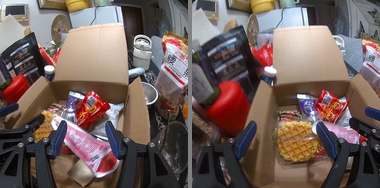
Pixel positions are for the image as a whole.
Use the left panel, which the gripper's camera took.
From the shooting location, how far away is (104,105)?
0.17m

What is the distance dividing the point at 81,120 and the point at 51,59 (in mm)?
243

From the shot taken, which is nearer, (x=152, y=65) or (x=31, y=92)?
(x=31, y=92)

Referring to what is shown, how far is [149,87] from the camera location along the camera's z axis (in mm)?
249

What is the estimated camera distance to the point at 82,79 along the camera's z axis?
239mm

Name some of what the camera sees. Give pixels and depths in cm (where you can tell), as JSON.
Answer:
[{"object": "red pack", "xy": [92, 110], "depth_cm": 18.9}, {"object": "purple pack", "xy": [72, 107], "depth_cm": 21.6}, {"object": "pink pouch", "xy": [88, 143], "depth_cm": 14.3}, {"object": "glass bowl", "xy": [175, 146]}, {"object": "steel bowl", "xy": [150, 94], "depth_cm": 24.8}, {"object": "red canister", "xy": [15, 89], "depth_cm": 18.0}]

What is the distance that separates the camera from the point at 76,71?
0.816 ft

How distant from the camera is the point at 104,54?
237mm

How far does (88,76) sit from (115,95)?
9.0 cm

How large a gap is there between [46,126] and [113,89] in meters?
0.19

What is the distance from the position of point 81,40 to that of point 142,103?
28.0 centimetres

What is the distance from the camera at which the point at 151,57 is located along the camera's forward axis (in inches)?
14.69

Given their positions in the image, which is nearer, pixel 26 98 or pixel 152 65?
pixel 26 98

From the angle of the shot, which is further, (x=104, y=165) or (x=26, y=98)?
(x=26, y=98)

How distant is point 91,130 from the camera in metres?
0.19

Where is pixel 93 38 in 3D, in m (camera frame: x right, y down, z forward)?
(0.002, -0.192, 0.262)

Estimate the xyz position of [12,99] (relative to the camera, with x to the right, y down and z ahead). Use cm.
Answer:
(-23.7, 1.3, 18.0)

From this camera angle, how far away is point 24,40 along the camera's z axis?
0.20 meters
